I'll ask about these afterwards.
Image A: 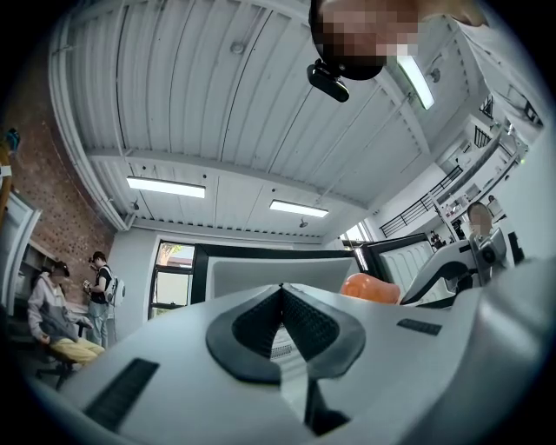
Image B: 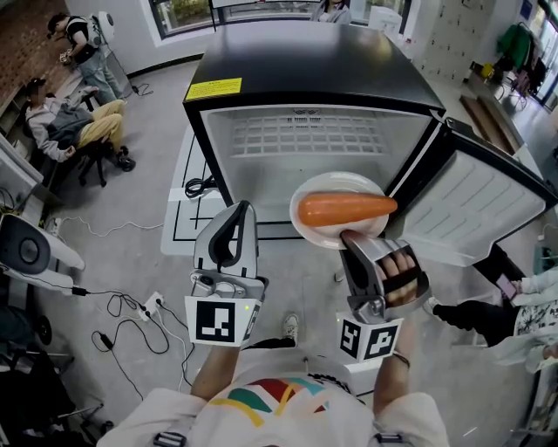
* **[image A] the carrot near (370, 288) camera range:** 0.11 m.
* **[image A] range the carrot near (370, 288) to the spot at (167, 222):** 3.67 m.
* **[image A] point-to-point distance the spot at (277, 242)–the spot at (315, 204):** 1.57 m.
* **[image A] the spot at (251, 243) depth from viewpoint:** 3.44 m.
